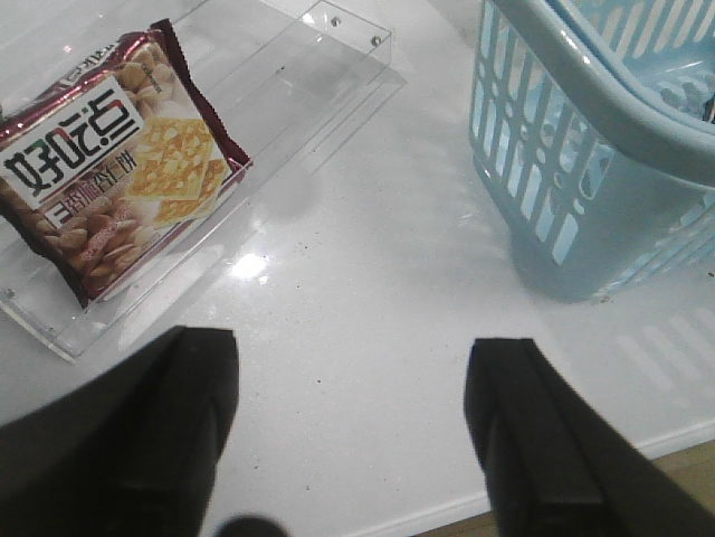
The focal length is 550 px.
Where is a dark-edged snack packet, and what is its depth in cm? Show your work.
Pixel: (120, 156)
Edge pixels: (18, 231), (204, 99)
Span in the image = sqrt((204 - 18)**2 + (231 - 99)**2) = 228 px
Physical span ~ 13.6 cm
Depth = focal length * physical span / span in the image = 550 * 13.6 / 228 = 32.8 cm
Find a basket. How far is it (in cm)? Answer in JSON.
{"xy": [634, 218], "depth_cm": 26.5}
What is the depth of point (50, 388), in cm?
34.2
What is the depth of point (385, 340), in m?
0.355
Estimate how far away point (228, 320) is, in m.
0.363
